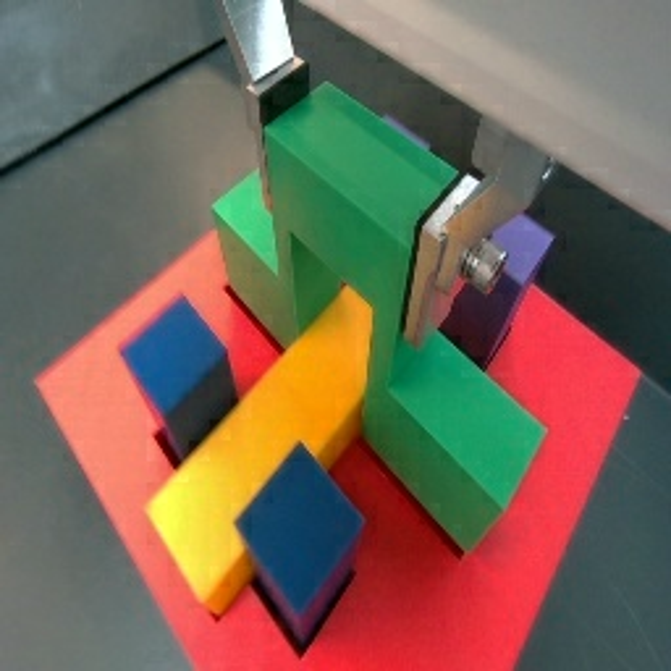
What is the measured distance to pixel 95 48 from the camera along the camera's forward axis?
0.387 metres

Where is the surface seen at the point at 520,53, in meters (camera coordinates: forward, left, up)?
(0.063, -0.030, 0.033)

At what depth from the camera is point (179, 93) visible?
41.2 cm

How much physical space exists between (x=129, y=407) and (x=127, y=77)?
1.018ft

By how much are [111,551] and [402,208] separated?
215 millimetres

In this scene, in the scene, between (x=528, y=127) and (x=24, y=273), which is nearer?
(x=528, y=127)

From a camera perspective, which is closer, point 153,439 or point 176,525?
point 176,525

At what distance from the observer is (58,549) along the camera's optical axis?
227mm

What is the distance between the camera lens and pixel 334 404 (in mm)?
178

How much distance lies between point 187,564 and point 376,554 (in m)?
0.079

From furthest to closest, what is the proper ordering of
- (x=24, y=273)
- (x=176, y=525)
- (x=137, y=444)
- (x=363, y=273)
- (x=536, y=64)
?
(x=24, y=273) → (x=137, y=444) → (x=176, y=525) → (x=363, y=273) → (x=536, y=64)

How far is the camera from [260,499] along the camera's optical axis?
0.436 feet

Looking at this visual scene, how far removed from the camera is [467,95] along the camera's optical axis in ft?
0.238

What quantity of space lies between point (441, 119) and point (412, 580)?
279mm

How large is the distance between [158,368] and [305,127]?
0.085 meters

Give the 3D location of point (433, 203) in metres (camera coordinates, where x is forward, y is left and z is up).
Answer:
(0.120, -0.031, 0.029)

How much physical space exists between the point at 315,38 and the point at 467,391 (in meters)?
0.378

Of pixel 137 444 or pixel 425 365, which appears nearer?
pixel 425 365

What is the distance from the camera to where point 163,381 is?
5.94 inches

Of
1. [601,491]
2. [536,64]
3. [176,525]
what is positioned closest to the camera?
[536,64]

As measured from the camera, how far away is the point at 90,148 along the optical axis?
1.227 ft

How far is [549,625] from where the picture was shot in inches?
8.57

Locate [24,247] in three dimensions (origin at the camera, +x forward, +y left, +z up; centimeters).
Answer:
(32.0, 24.0, 5.2)
